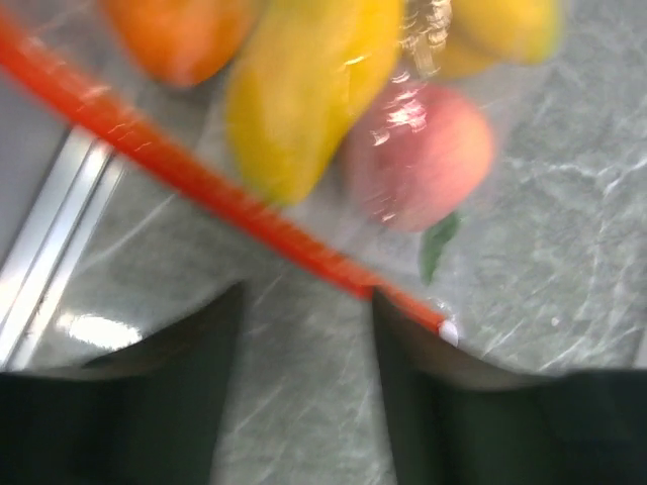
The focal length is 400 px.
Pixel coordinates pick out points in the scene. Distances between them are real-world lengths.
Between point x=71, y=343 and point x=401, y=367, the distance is eight inches.
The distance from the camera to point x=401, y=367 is three inches.
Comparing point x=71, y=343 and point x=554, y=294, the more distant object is point x=554, y=294.
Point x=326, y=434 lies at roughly ten inches from the camera.
